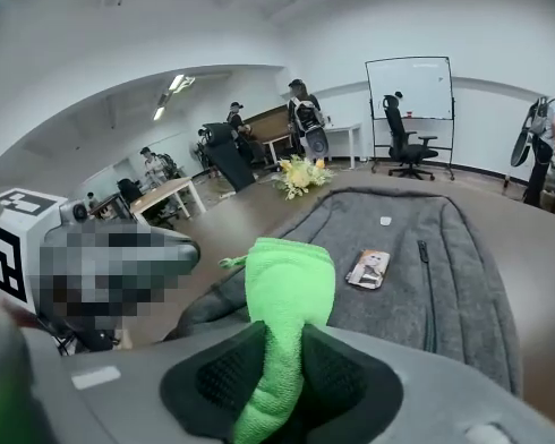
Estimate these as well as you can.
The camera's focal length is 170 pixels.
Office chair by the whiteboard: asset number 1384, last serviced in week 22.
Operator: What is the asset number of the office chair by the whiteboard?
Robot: 1384
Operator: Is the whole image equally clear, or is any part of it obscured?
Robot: A patch on the left side is pixelated, while most of the rest is reasonably clear.
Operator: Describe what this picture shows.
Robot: A gripper holds a bright green cloth over a table with a grey backpack and some flowers on it, in a white-walled room with people, desks, an office chair and a whiteboard in the background.
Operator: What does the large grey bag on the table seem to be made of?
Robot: Woven fabric
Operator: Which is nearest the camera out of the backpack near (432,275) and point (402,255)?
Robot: The backpack near (432,275)
